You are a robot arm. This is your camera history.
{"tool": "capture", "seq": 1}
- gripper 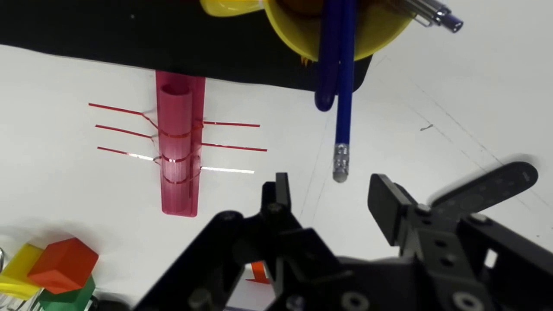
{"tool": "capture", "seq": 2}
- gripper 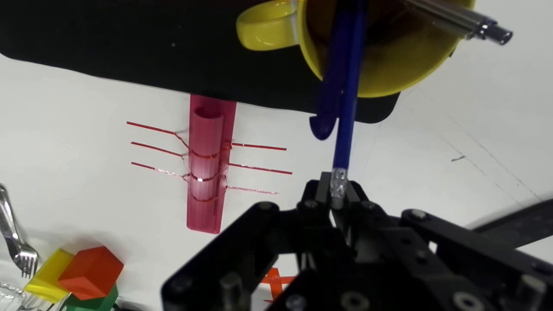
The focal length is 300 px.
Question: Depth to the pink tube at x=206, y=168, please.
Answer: 297 millimeters

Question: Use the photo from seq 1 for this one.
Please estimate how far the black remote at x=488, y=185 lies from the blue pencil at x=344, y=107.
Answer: 300 millimeters

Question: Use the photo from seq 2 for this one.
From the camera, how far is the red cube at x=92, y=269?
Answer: 402 millimeters

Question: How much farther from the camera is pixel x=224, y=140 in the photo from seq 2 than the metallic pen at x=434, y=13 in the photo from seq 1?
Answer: 168 millimeters

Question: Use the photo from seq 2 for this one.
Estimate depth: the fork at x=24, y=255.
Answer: 448 millimeters

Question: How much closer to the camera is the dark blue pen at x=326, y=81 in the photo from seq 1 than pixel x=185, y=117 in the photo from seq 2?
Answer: 152 millimeters

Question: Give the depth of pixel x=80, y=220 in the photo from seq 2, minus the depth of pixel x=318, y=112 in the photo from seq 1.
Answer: 106 millimeters

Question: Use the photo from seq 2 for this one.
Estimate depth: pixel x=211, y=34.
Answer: 243 millimeters

